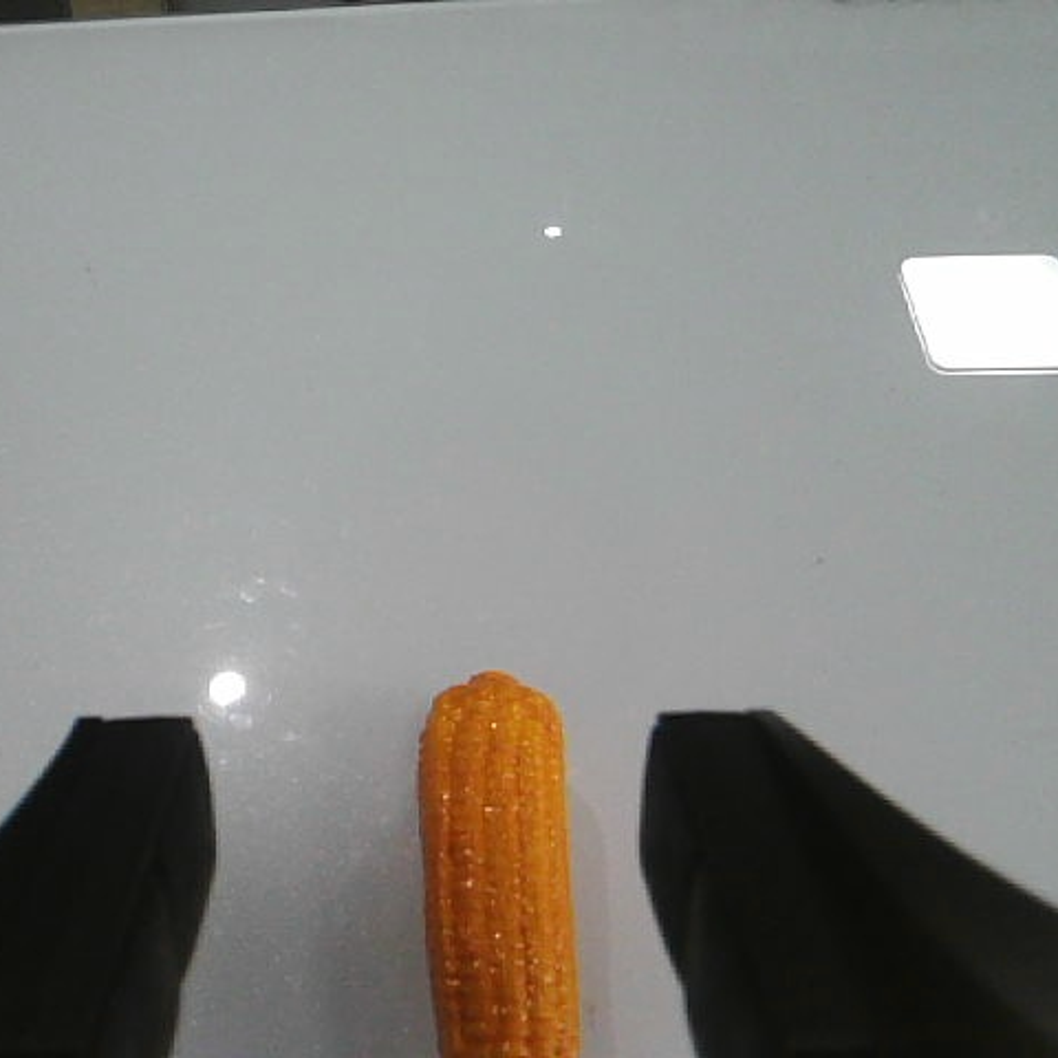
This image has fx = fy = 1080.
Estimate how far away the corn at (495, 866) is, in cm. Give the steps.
Physical size ≈ 4.0 cm
Endpoints: (425, 871), (566, 862)
Size in the image = sqrt((566 - 425)^2 + (871 - 862)^2) = 141 px
Depth = focal length * physical size / size in the image = 1080 * 4.0 / 141 = 30.6 cm
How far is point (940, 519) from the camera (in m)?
0.42
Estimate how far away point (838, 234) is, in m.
0.54
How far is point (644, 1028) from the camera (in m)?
0.32
